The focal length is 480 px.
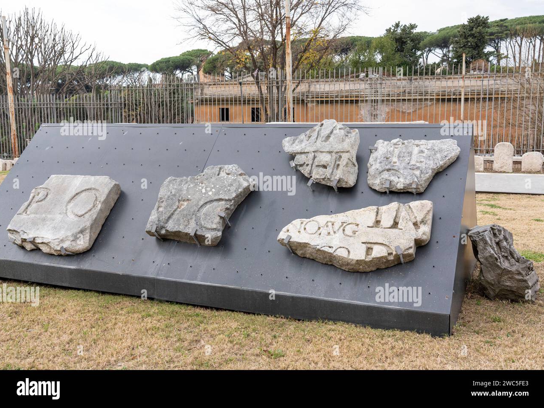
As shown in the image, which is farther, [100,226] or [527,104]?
[527,104]

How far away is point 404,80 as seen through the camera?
15.7 meters

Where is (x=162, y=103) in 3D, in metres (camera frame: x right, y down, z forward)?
(-3.55, -3.26, 15.45)

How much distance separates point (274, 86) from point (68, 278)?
425 inches

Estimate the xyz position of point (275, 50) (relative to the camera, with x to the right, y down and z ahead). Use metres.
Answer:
(0.15, -6.18, 19.11)

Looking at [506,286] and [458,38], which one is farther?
[458,38]

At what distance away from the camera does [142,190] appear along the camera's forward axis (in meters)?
4.75

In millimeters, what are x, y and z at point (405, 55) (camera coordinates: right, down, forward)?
(9896, -11019, 35236)

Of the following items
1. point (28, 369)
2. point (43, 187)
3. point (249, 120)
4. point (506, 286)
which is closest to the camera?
point (28, 369)

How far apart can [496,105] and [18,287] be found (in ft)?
53.3

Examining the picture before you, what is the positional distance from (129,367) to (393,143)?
2748mm

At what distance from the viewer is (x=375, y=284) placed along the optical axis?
3.46 meters

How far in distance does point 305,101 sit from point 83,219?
1079 cm

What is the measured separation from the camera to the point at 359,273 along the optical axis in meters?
3.56

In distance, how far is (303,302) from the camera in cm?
356

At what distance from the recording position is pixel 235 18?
62.3 ft

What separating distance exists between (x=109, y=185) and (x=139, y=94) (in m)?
11.2

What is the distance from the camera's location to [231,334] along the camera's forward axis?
3416 mm

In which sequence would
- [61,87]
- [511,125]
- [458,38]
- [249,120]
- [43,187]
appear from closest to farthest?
[43,187]
[511,125]
[249,120]
[61,87]
[458,38]

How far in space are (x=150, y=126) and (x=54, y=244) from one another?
1.64m

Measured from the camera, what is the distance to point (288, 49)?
14140mm

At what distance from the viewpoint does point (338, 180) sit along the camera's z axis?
4.00m

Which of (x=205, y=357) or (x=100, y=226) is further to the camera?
(x=100, y=226)
